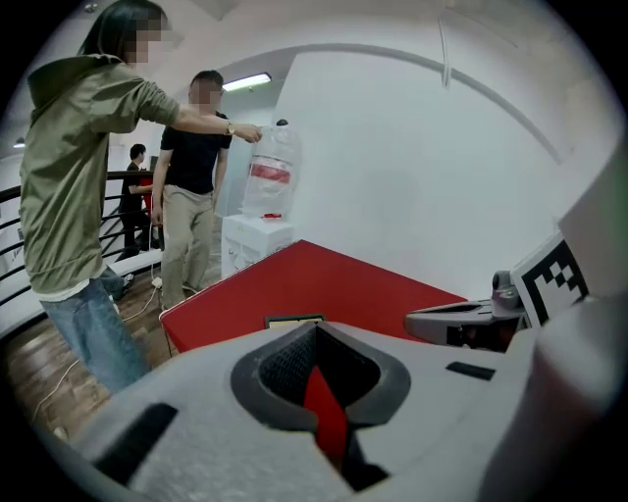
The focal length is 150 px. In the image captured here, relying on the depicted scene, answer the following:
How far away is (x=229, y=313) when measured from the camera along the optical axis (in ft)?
0.976

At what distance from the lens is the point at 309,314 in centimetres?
35.3

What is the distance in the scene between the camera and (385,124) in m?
0.618

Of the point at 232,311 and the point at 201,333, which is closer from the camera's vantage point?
the point at 201,333

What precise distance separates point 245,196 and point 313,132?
55.7 cm

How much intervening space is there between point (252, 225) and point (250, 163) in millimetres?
298

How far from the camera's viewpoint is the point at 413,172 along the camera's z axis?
2.100 feet

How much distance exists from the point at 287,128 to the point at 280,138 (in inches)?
3.20

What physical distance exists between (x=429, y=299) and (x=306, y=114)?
124.2 centimetres

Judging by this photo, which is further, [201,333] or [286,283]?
[286,283]

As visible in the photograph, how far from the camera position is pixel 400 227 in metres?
0.728

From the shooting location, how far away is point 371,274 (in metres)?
0.707

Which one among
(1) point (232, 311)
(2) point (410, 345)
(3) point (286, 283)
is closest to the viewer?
(2) point (410, 345)

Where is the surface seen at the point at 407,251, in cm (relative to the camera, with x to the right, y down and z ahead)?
(51.9, 0.8, 74.2)

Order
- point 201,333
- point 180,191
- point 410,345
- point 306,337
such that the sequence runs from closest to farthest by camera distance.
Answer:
point 410,345 < point 306,337 < point 201,333 < point 180,191

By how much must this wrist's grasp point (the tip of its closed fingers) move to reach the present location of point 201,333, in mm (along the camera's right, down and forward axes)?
(-227, 111, 116)

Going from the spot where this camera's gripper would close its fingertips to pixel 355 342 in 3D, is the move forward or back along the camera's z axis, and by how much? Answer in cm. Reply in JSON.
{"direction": "back", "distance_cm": 3.5}

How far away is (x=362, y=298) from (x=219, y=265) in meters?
1.773

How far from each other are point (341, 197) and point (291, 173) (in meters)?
0.300

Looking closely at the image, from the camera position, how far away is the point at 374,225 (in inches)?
30.36

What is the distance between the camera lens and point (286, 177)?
66.5 centimetres

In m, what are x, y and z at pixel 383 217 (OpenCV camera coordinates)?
(0.373, -0.178, 0.747)

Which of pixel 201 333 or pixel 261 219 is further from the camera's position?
pixel 261 219

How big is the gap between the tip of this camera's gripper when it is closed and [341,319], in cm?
30.7

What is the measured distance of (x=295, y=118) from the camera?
2.467ft

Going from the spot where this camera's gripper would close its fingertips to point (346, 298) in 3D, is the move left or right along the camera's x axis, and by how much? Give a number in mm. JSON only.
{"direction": "right", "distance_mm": 101}

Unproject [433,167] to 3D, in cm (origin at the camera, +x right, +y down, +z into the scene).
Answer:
(62.9, -43.9, 59.7)
